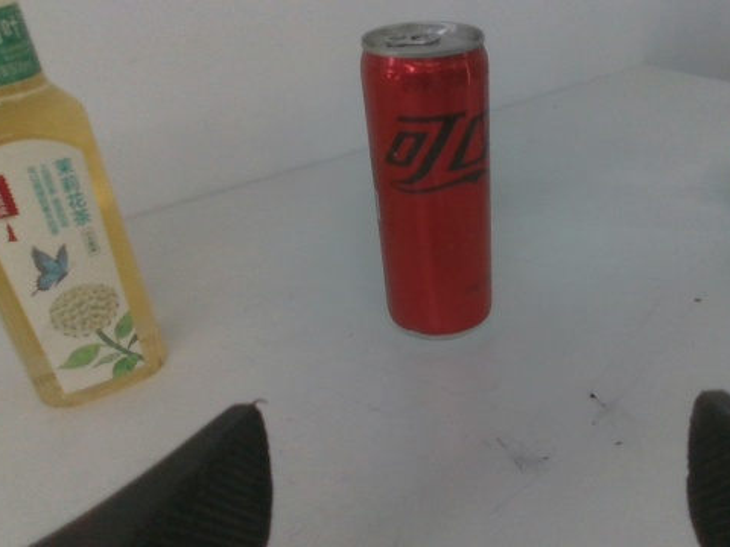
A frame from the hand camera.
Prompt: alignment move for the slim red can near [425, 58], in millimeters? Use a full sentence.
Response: For a straight-on approach to the slim red can near [425, 58], shift the end effector 16 mm left and 54 mm up.

